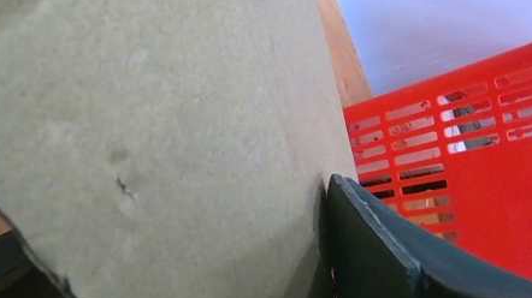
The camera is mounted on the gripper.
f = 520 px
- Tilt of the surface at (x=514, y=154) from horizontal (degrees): 82°
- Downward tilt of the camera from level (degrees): 27°
